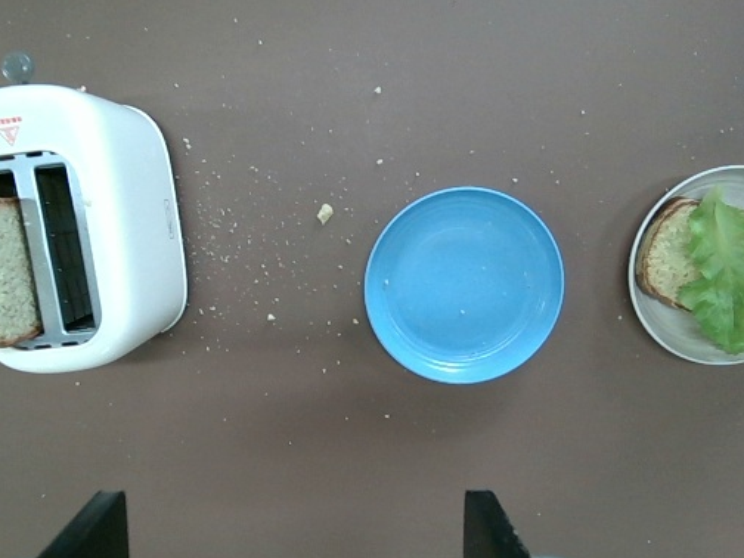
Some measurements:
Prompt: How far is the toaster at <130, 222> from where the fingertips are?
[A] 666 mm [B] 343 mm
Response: [B] 343 mm

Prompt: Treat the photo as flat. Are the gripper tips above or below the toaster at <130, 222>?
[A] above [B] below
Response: [B] below

